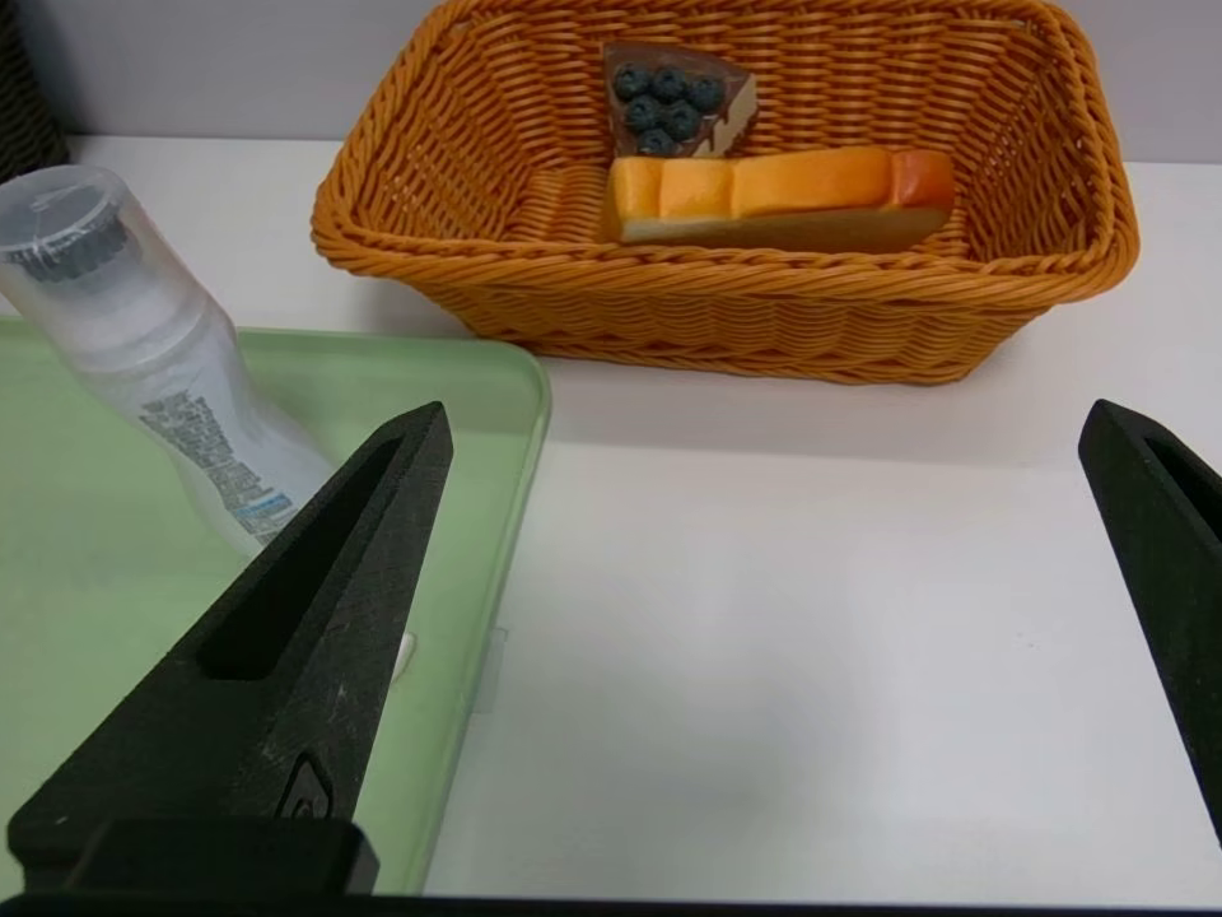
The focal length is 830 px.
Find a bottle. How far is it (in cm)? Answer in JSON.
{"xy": [65, 246], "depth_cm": 19.7}
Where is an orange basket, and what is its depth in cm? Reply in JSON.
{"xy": [461, 192], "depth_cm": 38.7}
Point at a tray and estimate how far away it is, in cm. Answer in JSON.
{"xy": [49, 558], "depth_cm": 32.4}
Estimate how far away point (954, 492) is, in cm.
32.5
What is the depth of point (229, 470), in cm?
26.3
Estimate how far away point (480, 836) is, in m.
0.257
